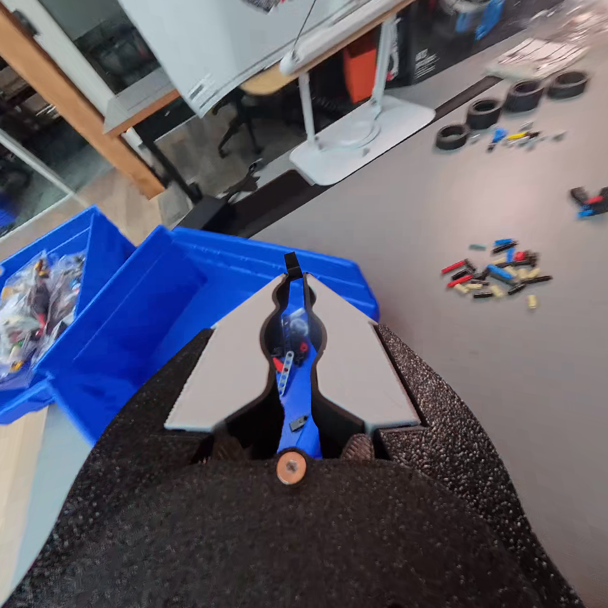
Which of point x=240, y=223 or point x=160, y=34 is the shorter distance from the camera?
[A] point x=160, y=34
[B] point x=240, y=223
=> [A]
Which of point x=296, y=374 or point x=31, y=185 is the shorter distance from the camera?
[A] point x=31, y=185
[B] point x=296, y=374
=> [B]
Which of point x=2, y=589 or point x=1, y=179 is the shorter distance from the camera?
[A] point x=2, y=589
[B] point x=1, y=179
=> [A]
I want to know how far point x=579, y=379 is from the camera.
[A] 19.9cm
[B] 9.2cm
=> [A]
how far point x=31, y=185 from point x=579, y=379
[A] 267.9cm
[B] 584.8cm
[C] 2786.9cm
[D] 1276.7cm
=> [B]
